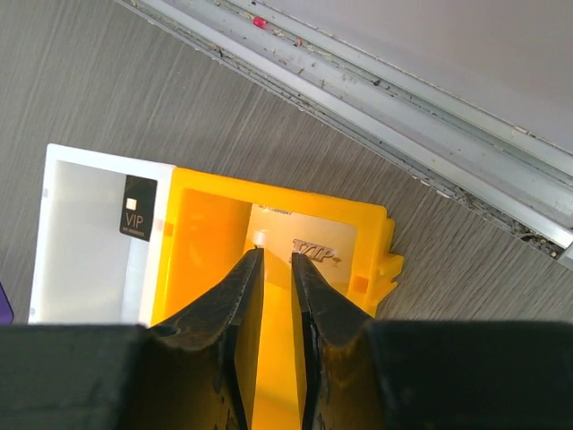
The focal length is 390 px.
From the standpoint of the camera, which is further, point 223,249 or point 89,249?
point 89,249

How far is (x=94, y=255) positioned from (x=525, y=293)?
0.301m

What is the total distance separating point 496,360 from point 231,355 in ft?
0.143

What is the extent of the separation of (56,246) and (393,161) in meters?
0.245

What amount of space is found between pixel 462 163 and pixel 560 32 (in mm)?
94

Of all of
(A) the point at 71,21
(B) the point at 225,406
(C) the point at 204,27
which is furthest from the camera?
(A) the point at 71,21

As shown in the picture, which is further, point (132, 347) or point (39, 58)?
point (39, 58)

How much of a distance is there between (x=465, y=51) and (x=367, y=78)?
0.222 feet

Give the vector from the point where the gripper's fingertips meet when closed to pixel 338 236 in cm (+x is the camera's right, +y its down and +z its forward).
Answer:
(3.6, -0.4, 8.3)

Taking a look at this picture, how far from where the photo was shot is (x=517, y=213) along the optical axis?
22.6 centimetres

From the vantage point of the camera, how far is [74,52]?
0.381 m

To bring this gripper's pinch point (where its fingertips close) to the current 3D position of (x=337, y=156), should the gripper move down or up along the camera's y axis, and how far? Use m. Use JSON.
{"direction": "up", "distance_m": 0.056}

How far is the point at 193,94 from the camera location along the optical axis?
31.1 centimetres

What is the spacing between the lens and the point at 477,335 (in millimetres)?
33

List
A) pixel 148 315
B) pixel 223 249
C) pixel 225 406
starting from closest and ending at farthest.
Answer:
1. pixel 225 406
2. pixel 148 315
3. pixel 223 249

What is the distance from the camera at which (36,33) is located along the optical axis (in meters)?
0.411

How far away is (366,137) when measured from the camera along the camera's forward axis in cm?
27.4

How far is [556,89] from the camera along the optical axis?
24.0cm

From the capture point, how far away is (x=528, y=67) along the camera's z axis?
9.73 inches

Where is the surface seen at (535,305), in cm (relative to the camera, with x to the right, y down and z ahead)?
(13.2, 4.8, 20.5)

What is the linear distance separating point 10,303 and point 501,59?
534 millimetres

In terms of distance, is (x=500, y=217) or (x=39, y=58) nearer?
(x=500, y=217)

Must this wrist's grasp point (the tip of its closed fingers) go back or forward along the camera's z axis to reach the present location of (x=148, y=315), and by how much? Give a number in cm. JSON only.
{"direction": "forward", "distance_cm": 7.4}

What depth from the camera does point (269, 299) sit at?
27.4 cm

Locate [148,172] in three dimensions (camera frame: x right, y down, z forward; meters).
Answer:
(-0.081, -0.025, 0.225)

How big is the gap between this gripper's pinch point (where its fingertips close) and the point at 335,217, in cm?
3.9

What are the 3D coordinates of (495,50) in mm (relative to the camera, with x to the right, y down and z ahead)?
(138, -108, 255)
